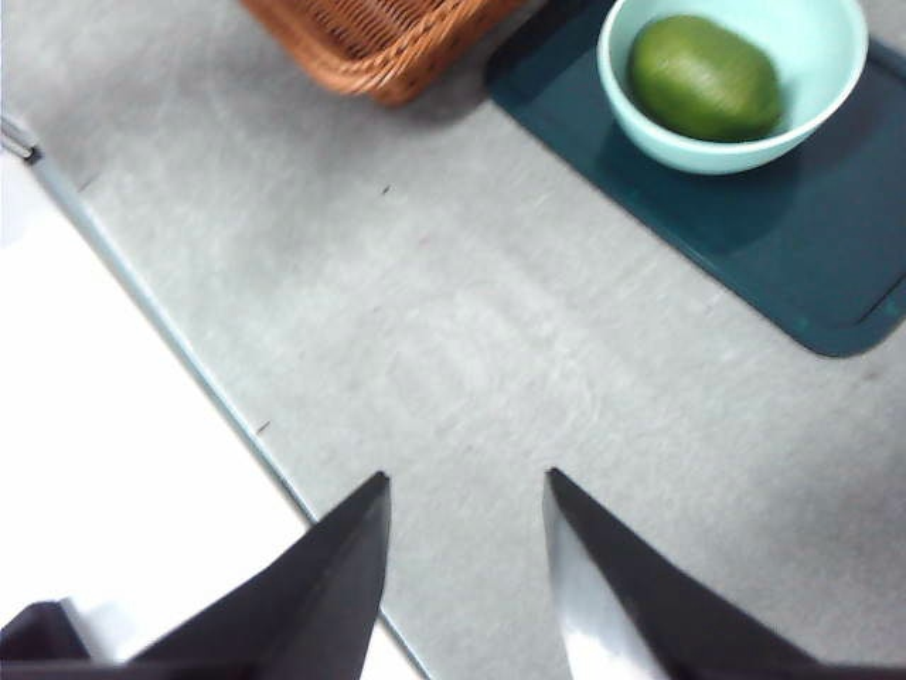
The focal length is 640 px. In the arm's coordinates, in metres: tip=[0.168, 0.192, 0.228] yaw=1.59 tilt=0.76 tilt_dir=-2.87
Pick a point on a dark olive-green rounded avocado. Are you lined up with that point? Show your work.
Dark olive-green rounded avocado: pixel (705, 75)
Spot straight below the gripper: (558, 546)
Error right in the image ~ 0.085 m
Error up in the image ~ 0.217 m
Image right, in the arm's axes = (cos(yaw), sin(yaw)) = (cos(1.59), sin(1.59)) = (-0.019, 1.000)
Image up, in the arm's axes = (-sin(yaw), cos(yaw)) = (-1.000, -0.019)
Move = error right * image right + error up * image up = 0.085 * (-0.019, 1.000) + 0.217 * (-1.000, -0.019) = (-0.219, 0.081) m
Goal = tip + move = (0.168, 0.192) + (-0.219, 0.081) = (-0.051, 0.273) m
Length of the move = sqrt((-0.219)**2 + 0.081**2) = 0.233 m
Lined up (within 0.02 m)? 0.233 >= 0.02, so no
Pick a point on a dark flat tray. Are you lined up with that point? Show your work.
Dark flat tray: pixel (793, 254)
Spot straight below the gripper: (558, 546)
Error right in the image ~ 0.126 m
Error up in the image ~ 0.142 m
Image right, in the arm's axes = (cos(yaw), sin(yaw)) = (cos(1.59), sin(1.59)) = (-0.019, 1.000)
Image up, in the arm's axes = (-sin(yaw), cos(yaw)) = (-1.000, -0.019)
Move = error right * image right + error up * image up = 0.126 * (-0.019, 1.000) + 0.142 * (-1.000, -0.019) = (-0.144, 0.123) m
Goal = tip + move = (0.168, 0.192) + (-0.144, 0.123) = (0.024, 0.315) m
Length of the move = sqrt((-0.144)**2 + 0.123**2) = 0.189 m
Lined up (within 0.02 m)? 0.189 >= 0.02, so no
